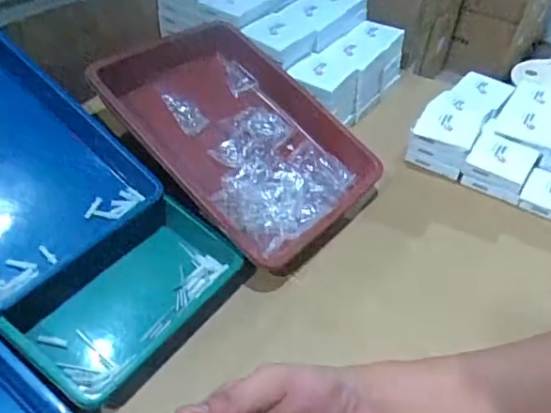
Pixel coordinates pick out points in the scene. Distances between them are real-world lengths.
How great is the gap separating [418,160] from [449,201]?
9.1cm

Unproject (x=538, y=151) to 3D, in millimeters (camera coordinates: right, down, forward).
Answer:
(383, -80, 772)

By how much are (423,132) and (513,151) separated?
132 mm

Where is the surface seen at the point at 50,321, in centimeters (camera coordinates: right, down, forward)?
(-22.6, 11.5, 53.1)

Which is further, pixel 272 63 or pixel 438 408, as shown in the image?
pixel 272 63

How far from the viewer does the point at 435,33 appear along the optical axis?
206.6 cm

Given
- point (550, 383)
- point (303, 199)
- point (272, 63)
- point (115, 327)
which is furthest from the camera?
point (272, 63)

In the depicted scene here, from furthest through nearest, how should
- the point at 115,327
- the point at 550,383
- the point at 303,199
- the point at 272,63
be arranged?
1. the point at 272,63
2. the point at 303,199
3. the point at 115,327
4. the point at 550,383

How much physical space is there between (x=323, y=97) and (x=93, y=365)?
0.474m

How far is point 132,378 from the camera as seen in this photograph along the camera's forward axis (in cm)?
53.1

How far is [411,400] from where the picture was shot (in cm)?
35.1

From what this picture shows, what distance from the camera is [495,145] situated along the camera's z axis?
0.775m

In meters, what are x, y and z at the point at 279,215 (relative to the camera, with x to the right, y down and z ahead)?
(0.005, 0.012, 0.684)

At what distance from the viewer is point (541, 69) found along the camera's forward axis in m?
1.667

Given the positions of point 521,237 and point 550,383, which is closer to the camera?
point 550,383

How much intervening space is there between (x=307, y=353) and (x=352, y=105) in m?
0.424

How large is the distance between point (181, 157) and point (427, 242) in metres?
0.337

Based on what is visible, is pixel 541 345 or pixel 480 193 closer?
pixel 541 345

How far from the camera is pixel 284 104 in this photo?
790 mm

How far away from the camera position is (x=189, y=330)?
0.583 meters

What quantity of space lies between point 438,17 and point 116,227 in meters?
1.741

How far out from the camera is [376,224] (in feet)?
2.326

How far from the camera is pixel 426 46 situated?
2.102 metres
